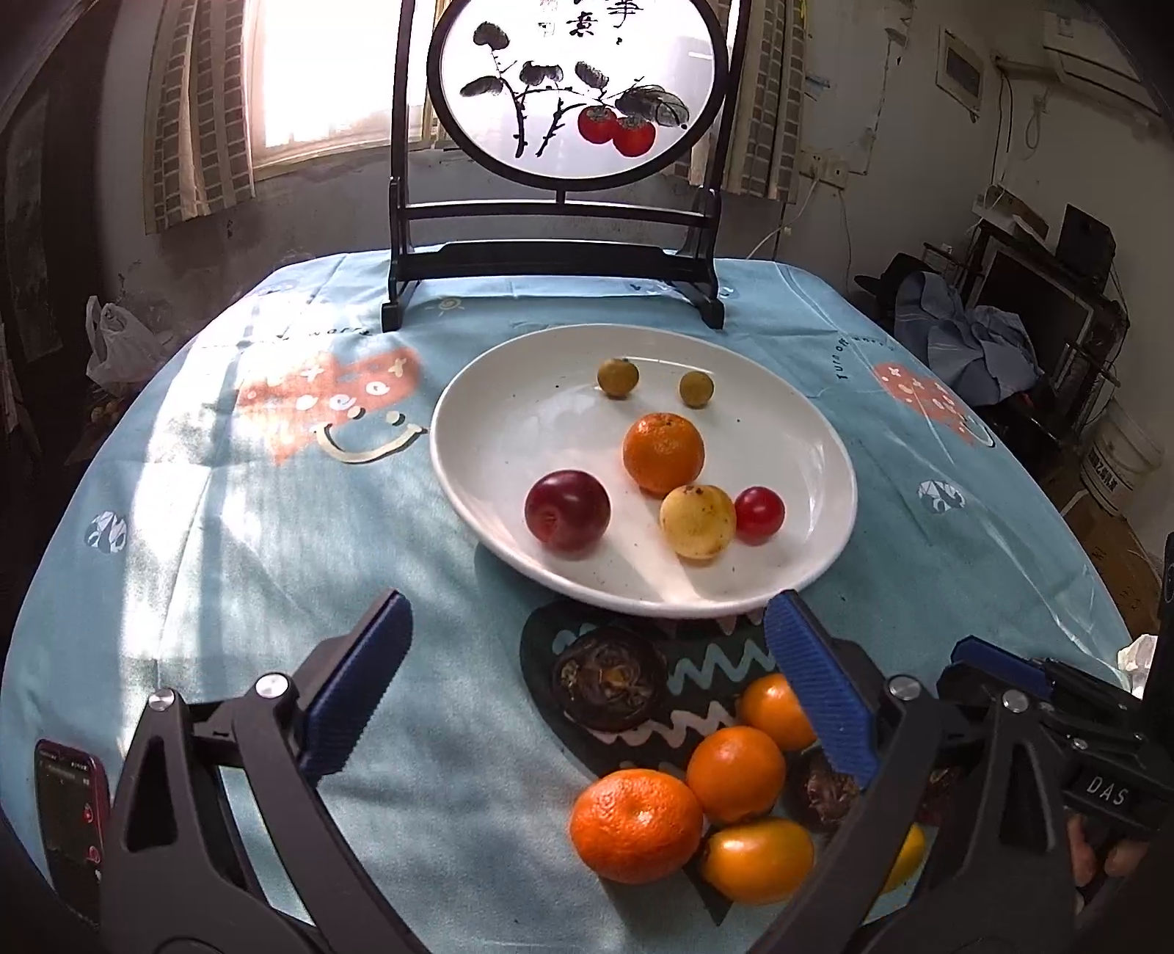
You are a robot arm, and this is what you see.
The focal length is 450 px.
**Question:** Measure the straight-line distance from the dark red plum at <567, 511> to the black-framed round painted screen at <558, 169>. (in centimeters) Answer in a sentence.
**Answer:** The dark red plum at <567, 511> and the black-framed round painted screen at <558, 169> sit about 38.3 cm from each other.

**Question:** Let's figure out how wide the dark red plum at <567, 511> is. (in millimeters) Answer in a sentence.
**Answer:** The dark red plum at <567, 511> is approximately 40 mm in width.

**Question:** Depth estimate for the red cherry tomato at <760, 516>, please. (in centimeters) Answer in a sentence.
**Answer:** From where the picture was taken, the red cherry tomato at <760, 516> is about 22.3 cm away.

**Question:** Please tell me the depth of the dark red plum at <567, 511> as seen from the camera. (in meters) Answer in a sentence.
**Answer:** The dark red plum at <567, 511> sits 0.200 m from the camera.

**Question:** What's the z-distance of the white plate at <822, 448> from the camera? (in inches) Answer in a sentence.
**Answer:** From the viewpoint of this photo, the white plate at <822, 448> is 10.8 in away.

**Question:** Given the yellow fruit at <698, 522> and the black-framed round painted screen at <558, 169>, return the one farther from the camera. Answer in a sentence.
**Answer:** Between the yellow fruit at <698, 522> and the black-framed round painted screen at <558, 169>, the greater distance from the camera belongs to the black-framed round painted screen.

